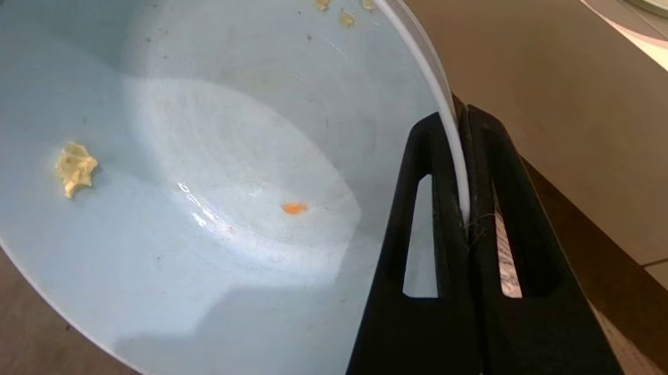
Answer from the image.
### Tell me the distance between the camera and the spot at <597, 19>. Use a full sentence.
The spot at <597, 19> lies at roughly 0.337 m from the camera.

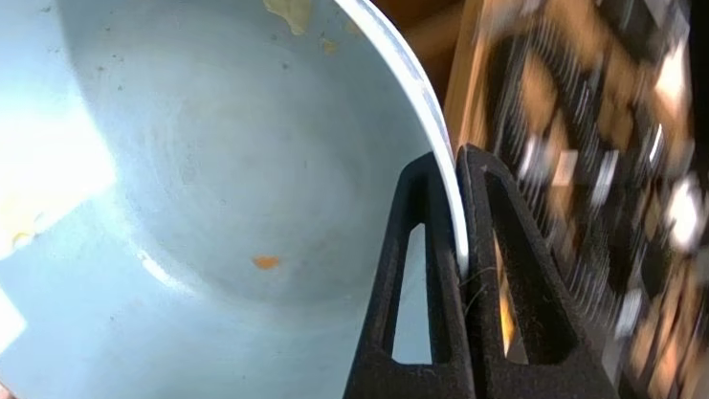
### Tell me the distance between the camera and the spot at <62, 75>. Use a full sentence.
The spot at <62, 75> lies at roughly 0.156 m from the camera.

